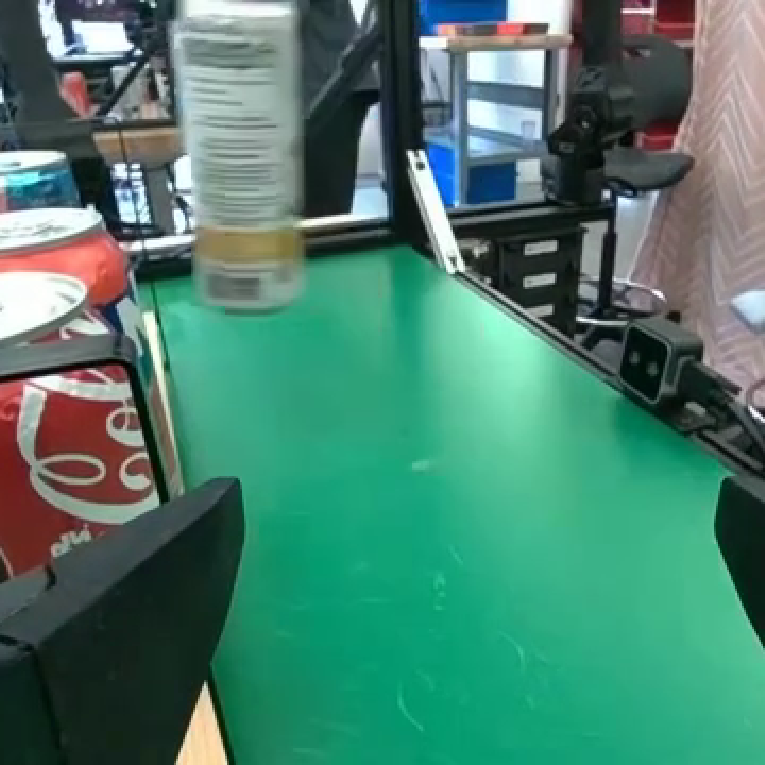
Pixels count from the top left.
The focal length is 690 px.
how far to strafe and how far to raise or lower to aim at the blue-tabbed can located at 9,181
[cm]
18.2 cm to the left, then 3.9 cm up.
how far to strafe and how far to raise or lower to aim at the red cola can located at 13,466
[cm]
7.8 cm to the left, then 0.4 cm up.
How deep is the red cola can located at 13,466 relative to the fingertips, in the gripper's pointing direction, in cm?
0.7 cm.
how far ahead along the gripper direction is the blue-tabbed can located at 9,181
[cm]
20.0 cm.
